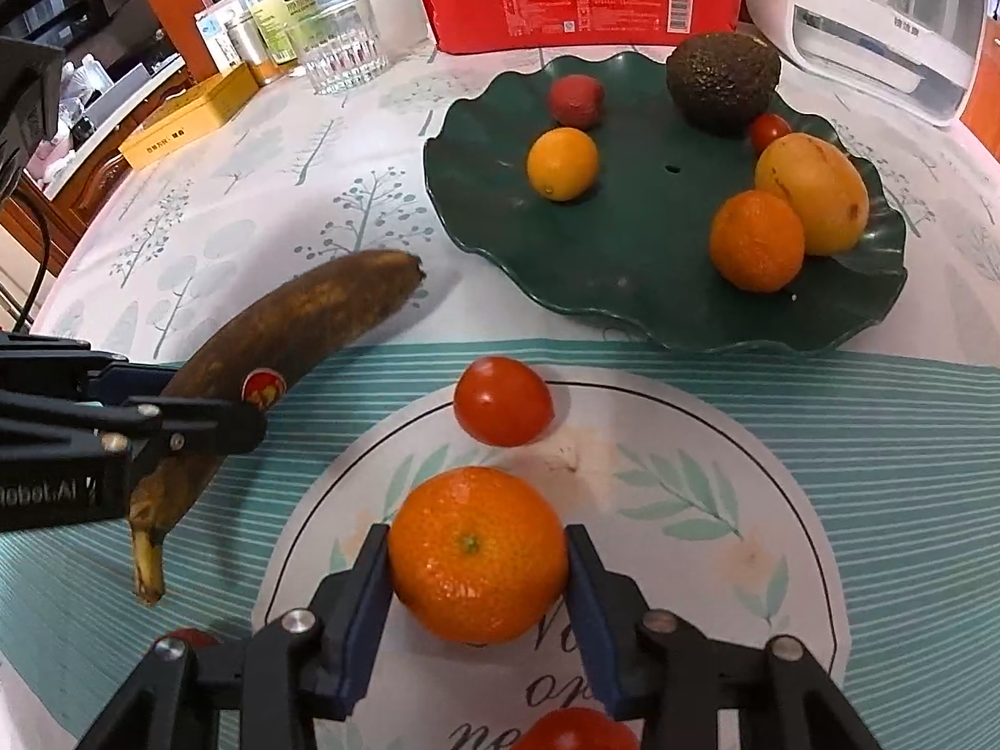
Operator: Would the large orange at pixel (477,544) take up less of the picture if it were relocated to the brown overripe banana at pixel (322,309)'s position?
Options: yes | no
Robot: yes
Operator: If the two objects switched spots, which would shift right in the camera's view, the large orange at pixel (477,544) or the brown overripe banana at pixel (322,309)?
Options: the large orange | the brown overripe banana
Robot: the brown overripe banana
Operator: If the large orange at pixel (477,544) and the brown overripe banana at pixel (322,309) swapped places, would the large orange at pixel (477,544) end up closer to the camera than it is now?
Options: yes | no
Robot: no
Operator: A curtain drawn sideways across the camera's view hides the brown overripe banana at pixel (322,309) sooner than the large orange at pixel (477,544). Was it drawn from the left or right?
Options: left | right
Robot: left
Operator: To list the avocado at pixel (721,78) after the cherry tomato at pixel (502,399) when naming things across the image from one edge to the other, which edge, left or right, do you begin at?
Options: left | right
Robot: left
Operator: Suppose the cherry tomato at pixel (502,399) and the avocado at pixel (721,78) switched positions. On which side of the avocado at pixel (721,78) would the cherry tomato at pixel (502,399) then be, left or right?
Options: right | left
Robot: right
